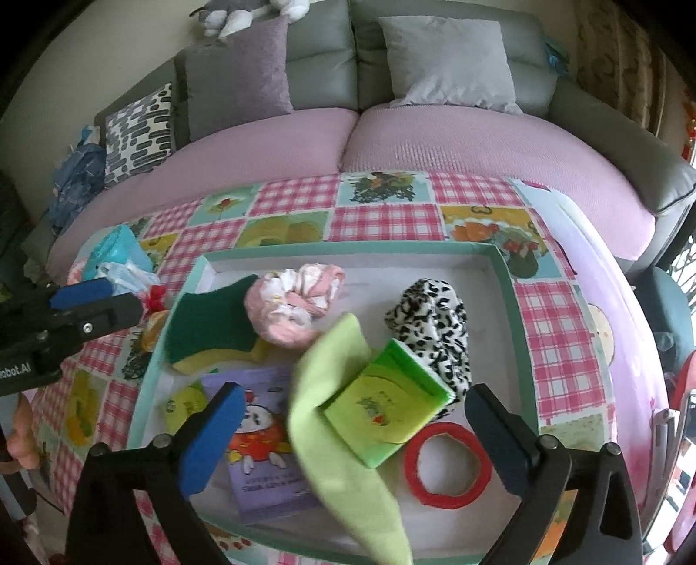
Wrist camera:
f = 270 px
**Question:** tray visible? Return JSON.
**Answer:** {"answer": true}

